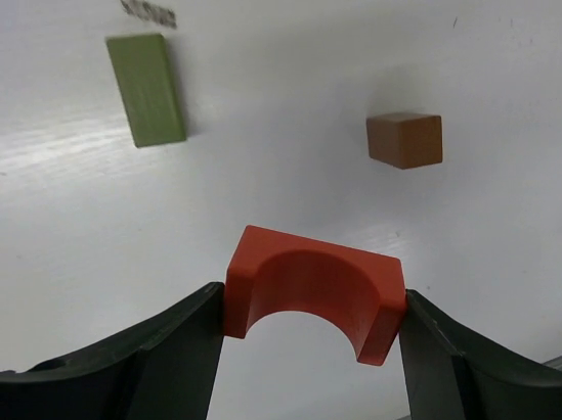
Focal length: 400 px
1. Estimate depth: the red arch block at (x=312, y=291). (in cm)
About 15.4 cm from the camera.
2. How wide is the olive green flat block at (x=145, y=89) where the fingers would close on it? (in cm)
About 3.1 cm.
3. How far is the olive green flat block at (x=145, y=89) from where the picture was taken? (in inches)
Estimated at 9.0 in.
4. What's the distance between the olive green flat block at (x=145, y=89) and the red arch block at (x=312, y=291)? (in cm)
They're about 16.4 cm apart.
